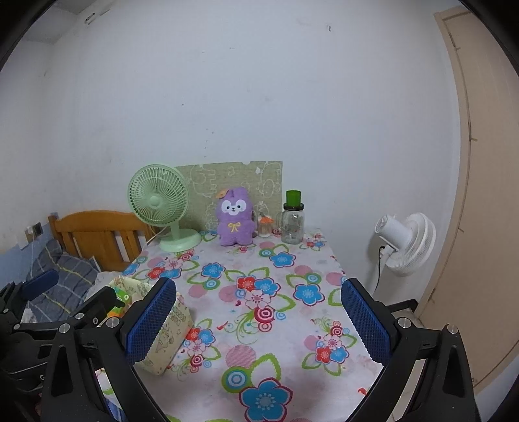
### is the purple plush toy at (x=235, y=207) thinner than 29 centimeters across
Yep.

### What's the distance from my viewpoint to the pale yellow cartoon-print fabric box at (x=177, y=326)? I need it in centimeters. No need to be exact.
About 33 centimeters.

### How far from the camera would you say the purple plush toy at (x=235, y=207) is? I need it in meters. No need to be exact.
About 0.74 meters.

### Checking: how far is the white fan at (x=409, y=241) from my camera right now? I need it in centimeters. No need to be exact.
About 65 centimeters.

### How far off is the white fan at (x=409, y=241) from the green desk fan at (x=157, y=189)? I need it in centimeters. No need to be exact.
About 96 centimeters.

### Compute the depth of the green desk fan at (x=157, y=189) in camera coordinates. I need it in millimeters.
About 573 millimeters.

